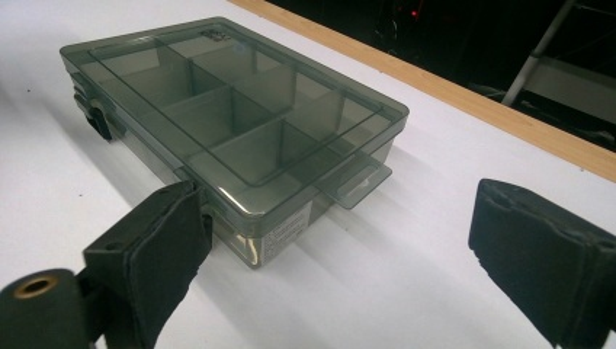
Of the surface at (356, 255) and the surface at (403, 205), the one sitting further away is the surface at (403, 205).
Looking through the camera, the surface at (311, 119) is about 20.1 cm away.
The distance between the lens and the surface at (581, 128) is 159.9 cm.
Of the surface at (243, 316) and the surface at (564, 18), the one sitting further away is the surface at (564, 18).
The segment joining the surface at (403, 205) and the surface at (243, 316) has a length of 11.8 cm.
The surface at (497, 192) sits 7.9 cm from the camera.
